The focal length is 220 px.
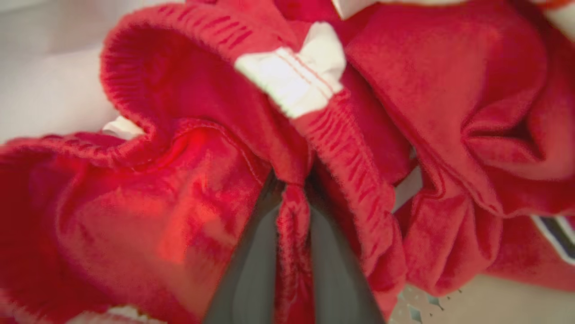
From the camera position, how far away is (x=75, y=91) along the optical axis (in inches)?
6.43

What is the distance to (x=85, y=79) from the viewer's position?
0.539 ft

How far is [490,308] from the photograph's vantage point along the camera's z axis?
96 millimetres

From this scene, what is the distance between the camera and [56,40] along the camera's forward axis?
155 mm

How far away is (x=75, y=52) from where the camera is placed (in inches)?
6.32

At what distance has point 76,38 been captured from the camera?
15.8 centimetres
